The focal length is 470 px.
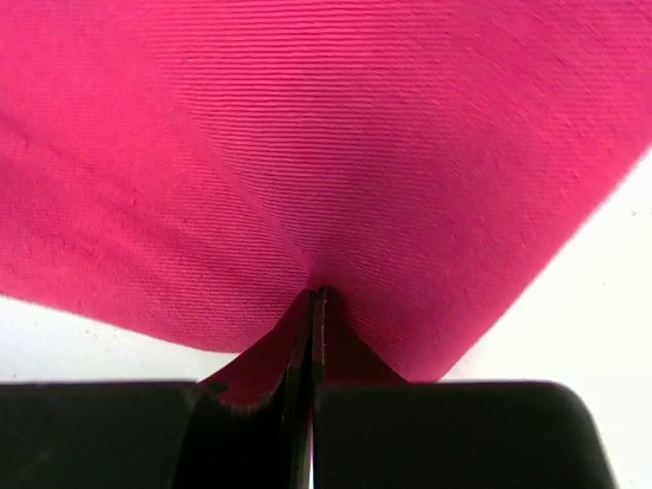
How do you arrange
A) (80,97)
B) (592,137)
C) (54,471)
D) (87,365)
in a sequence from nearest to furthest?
(54,471) → (592,137) → (80,97) → (87,365)

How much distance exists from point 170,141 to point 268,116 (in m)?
0.035

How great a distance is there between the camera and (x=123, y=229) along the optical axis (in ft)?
0.523

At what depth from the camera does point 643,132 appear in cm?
11.6

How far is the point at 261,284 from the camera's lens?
0.507 feet

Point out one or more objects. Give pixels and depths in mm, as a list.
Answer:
- trouser cloth (333,129): 127 mm

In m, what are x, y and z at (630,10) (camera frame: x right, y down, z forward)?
(0.069, -0.053, 0.103)

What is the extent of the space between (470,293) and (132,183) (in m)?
0.112

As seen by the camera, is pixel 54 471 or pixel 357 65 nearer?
pixel 54 471

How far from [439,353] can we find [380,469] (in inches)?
5.00

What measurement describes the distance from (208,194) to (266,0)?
2.32 inches

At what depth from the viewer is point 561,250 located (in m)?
0.135

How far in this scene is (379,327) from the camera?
14.8cm

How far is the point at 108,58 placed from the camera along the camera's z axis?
136 mm

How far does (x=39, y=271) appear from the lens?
0.183 metres

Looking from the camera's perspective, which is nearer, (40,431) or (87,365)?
(40,431)

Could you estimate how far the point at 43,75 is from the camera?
0.143 meters

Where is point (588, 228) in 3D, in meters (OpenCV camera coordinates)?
(0.075, -0.005, 0.131)
